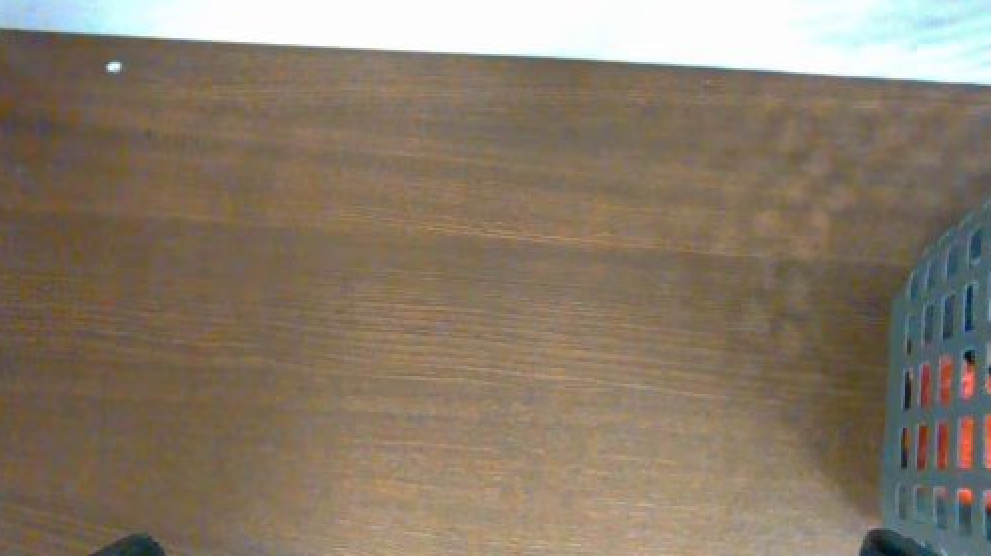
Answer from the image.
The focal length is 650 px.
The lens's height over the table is 45 cm.
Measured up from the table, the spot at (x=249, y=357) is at 0 cm.
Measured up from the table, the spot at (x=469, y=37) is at 2 cm.
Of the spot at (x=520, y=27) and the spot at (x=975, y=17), the spot at (x=520, y=27) is lower.
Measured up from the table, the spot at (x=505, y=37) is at 2 cm.
